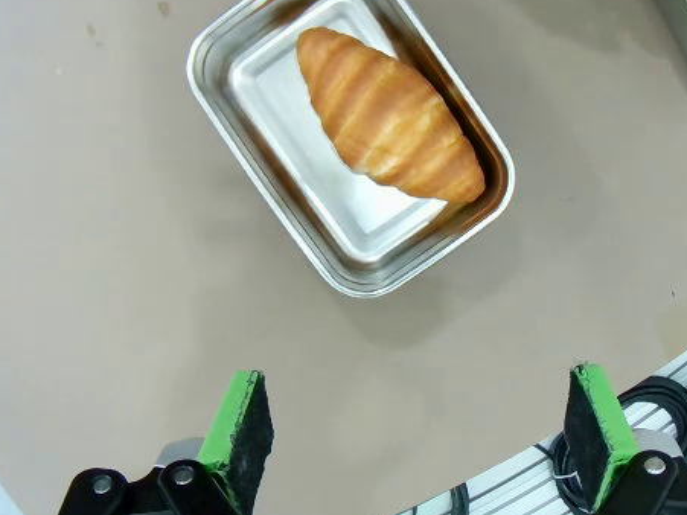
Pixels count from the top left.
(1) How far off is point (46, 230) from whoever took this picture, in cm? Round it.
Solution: 38 cm
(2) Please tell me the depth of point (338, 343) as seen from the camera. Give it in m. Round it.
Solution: 0.38 m
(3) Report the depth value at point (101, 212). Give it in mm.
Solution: 372 mm
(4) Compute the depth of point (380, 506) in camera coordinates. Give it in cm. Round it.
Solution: 41 cm
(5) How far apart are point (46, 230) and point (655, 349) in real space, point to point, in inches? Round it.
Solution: 19 in
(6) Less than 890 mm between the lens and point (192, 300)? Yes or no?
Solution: yes
